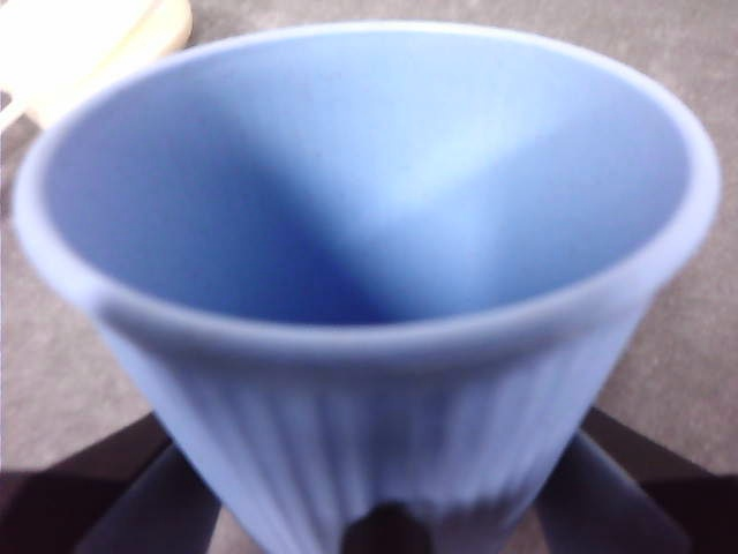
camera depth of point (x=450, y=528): 71 mm.
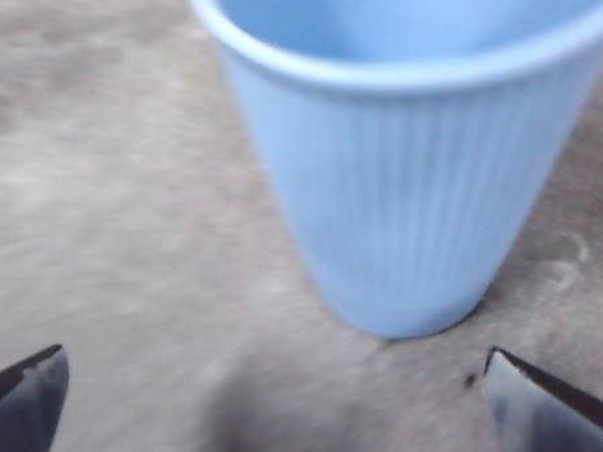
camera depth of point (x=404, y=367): 173 mm.
